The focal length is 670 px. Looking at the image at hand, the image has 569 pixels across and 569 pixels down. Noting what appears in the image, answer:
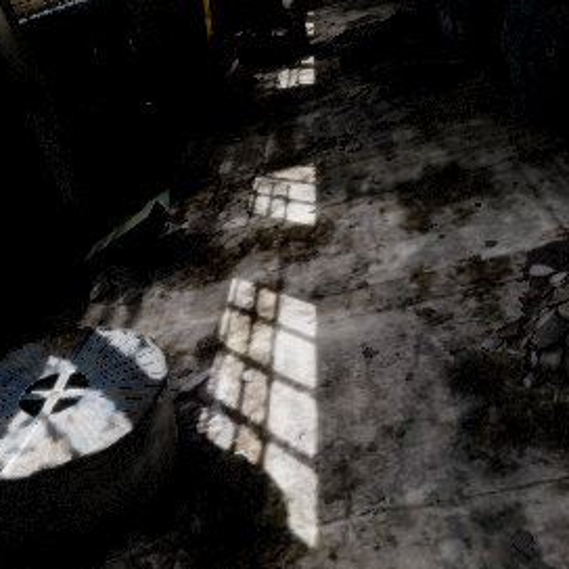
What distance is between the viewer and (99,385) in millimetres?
6404

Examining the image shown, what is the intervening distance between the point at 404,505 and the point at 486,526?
0.64 m

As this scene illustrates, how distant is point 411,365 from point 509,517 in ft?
6.50

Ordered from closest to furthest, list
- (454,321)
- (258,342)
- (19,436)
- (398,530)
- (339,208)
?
1. (398,530)
2. (19,436)
3. (454,321)
4. (258,342)
5. (339,208)

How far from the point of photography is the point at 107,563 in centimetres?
593

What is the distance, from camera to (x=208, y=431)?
22.8 feet

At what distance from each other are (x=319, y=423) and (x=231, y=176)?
26.0ft

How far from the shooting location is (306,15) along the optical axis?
31433mm

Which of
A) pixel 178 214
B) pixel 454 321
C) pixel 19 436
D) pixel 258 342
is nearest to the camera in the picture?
pixel 19 436

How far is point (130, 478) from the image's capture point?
6.01 meters

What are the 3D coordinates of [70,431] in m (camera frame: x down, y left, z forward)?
(1.20, 1.83, 5.91)

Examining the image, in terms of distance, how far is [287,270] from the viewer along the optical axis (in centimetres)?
936

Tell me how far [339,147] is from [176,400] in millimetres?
7111

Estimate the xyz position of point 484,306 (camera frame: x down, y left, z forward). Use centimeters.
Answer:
(18, -214, 738)

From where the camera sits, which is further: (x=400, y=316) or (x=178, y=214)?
(x=178, y=214)

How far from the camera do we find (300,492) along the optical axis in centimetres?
596

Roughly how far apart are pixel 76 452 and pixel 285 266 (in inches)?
176

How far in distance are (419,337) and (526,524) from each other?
8.02 ft

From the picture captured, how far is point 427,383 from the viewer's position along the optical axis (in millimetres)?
6622

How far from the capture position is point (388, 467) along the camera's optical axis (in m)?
5.91

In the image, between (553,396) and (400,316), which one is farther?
(400,316)

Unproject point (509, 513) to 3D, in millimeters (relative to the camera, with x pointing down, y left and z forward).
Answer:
(1610, -1625, 5215)
